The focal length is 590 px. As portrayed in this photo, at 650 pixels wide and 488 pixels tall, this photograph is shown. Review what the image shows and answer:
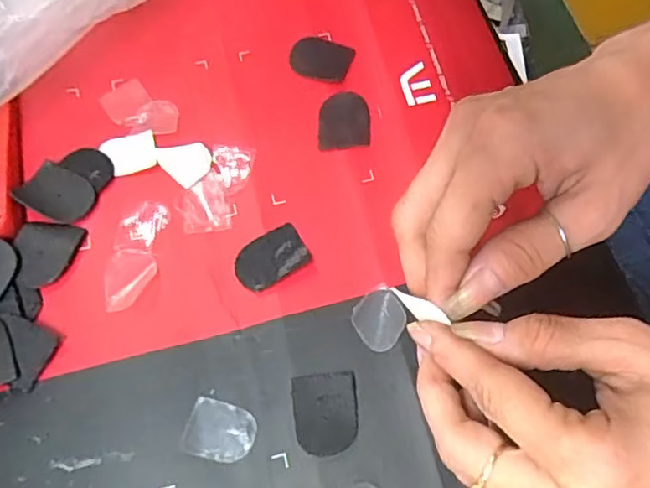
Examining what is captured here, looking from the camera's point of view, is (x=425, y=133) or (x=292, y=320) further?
(x=425, y=133)

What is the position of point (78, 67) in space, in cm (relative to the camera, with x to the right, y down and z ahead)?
(-13.2, -9.6, 34.7)

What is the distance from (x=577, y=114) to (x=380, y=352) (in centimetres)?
13.4

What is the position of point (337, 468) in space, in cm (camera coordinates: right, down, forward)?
(0.7, 9.5, 25.0)

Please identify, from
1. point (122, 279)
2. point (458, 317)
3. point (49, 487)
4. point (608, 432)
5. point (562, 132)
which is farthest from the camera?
point (122, 279)

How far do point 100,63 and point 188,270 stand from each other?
0.14 m

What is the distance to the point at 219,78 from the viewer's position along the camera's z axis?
0.34 meters

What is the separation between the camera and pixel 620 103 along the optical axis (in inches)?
7.63

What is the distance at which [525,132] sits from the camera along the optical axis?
18.4cm

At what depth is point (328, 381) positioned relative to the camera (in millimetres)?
264

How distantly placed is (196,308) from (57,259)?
0.231 feet

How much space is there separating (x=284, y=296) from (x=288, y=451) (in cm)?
7.0

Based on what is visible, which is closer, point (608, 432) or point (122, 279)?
point (608, 432)

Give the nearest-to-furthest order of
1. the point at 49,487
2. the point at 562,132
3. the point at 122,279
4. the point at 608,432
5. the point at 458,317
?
1. the point at 608,432
2. the point at 562,132
3. the point at 458,317
4. the point at 49,487
5. the point at 122,279

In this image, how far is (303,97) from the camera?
1.075 ft

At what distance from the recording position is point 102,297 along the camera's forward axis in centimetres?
29.2

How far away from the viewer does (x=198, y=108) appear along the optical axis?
33.2 cm

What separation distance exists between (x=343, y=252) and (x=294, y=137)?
73 mm

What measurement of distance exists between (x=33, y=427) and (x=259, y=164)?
15.5 centimetres

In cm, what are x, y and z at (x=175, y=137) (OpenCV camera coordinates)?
(-7.5, -5.5, 32.1)

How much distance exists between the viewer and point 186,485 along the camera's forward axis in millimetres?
256

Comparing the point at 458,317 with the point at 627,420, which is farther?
the point at 458,317

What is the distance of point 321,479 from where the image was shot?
0.820 ft
